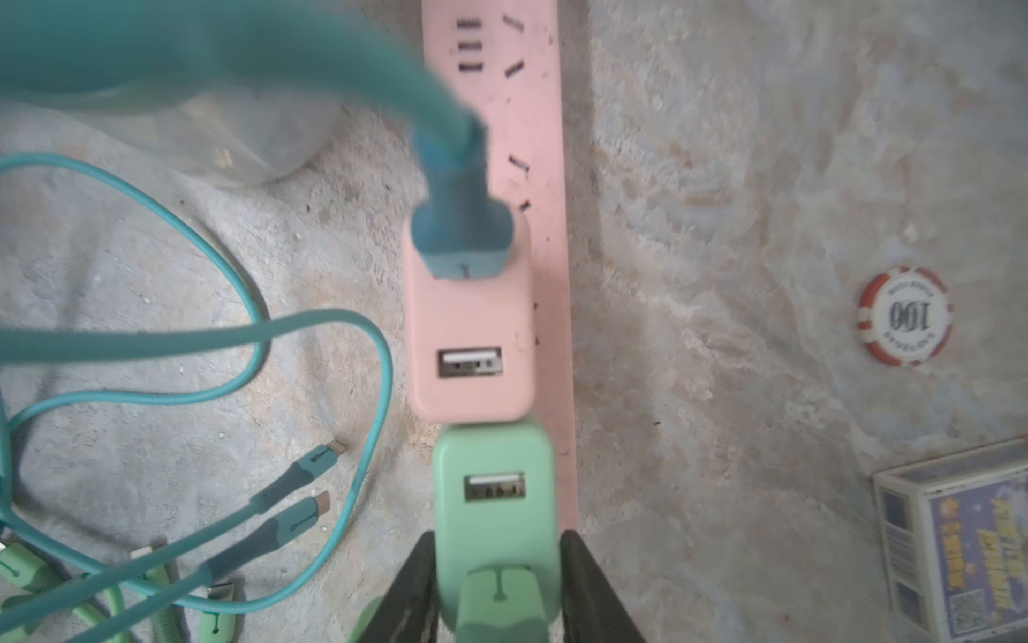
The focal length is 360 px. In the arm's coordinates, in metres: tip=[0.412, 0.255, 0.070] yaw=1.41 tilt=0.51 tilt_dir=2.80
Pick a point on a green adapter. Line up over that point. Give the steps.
Green adapter: pixel (496, 490)
Spot straight below the gripper: (500, 547)
Gap right in the picture ≈ -0.003 m
Gap up in the picture ≈ 0.021 m
Picture right, in the arm's axes = (cos(yaw), sin(yaw)) = (cos(1.41), sin(1.41)) = (0.160, 0.987)
Picture up, in the arm's axes = (-sin(yaw), cos(yaw)) = (-0.987, 0.160)
Move = gap right · picture right + gap up · picture up = -0.003 · (0.160, 0.987) + 0.021 · (-0.987, 0.160) = (-0.021, 0.000) m
Goal = tip + move = (0.412, 0.255) + (-0.021, 0.000) = (0.391, 0.255) m
Length of the move = √((-0.021)² + 0.000²) = 0.021 m
Lined up before moving (within 0.02 m)? 0.021 ≥ 0.02, so no
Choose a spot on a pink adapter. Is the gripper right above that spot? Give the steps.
Pink adapter: pixel (469, 334)
Spot straight below the gripper: (500, 547)
Gap right in the picture ≈ -0.009 m
Gap up in the picture ≈ 0.051 m
Picture right, in the arm's axes = (cos(yaw), sin(yaw)) = (cos(1.41), sin(1.41)) = (0.160, 0.987)
Picture up, in the arm's axes = (-sin(yaw), cos(yaw)) = (-0.987, 0.160)
Move = gap right · picture right + gap up · picture up = -0.009 · (0.160, 0.987) + 0.051 · (-0.987, 0.160) = (-0.052, -0.001) m
Goal = tip + move = (0.412, 0.255) + (-0.052, -0.001) = (0.360, 0.254) m
Length of the move = √((-0.052)² + (-0.001)²) = 0.052 m
Lined up (within 0.02 m)? 0.052 ≥ 0.02, so no
